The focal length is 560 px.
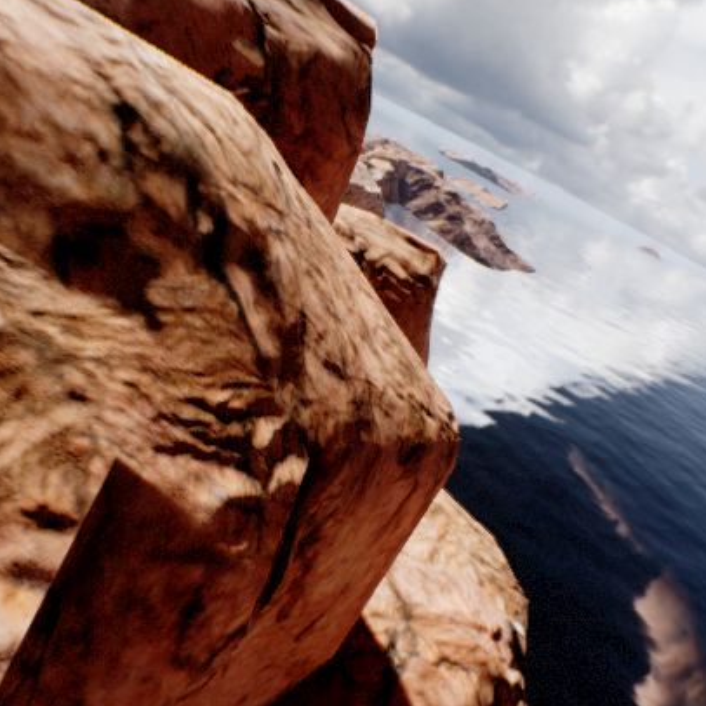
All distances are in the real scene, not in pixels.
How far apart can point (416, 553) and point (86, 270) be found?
15491 millimetres

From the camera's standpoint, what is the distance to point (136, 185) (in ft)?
17.1

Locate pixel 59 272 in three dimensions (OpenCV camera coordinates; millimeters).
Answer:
(-2486, -683, 4466)

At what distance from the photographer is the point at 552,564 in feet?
160

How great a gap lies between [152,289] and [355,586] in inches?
333

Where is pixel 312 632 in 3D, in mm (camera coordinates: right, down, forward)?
(-832, 5334, 10680)

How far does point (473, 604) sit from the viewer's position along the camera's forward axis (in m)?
17.3

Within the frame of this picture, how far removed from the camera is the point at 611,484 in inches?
2621

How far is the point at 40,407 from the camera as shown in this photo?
370 cm

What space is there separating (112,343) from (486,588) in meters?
16.8

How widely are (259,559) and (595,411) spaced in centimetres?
8627

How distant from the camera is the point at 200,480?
4820 mm

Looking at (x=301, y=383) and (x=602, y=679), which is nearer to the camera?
(x=301, y=383)

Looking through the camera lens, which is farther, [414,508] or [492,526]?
[492,526]

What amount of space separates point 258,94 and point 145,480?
947cm

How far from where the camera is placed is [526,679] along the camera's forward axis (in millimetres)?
37246

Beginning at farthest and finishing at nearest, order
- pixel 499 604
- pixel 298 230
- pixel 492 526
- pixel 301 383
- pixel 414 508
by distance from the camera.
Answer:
pixel 492 526 > pixel 499 604 > pixel 414 508 > pixel 298 230 > pixel 301 383

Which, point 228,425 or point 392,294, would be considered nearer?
point 228,425

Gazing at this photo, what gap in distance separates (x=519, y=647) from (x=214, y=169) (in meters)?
17.0

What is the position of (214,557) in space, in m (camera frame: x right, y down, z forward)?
(-1.23, 1.78, 4.78)

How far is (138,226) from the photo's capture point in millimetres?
5126

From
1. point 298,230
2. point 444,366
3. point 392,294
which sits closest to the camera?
point 298,230

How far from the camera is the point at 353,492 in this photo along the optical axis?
28.1ft
